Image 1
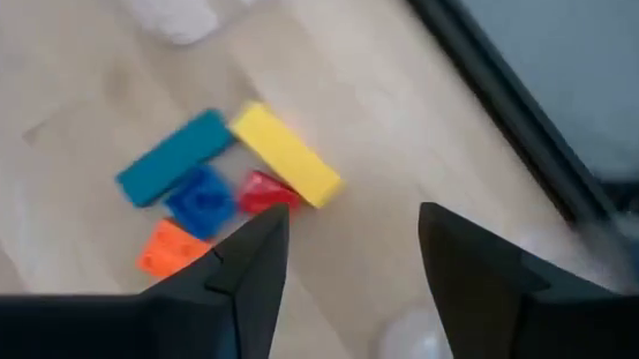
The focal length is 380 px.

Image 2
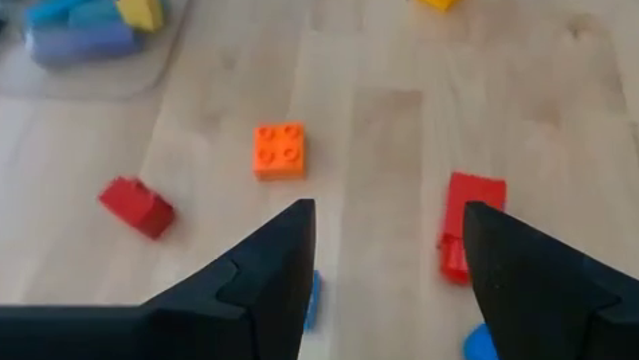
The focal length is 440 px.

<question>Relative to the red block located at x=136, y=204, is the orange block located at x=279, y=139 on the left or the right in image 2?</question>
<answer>Right</answer>
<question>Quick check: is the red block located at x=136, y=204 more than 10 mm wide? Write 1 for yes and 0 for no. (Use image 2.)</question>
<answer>1</answer>
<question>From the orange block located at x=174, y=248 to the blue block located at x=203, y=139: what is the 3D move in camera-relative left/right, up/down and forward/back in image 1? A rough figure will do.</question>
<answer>14 mm to the right; 63 mm up; 10 mm forward</answer>
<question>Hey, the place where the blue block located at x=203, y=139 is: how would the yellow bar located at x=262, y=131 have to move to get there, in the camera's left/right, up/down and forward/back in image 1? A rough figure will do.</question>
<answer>35 mm to the left; 4 mm down; 0 mm back</answer>
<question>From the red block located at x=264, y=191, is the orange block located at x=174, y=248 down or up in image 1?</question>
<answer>Down</answer>
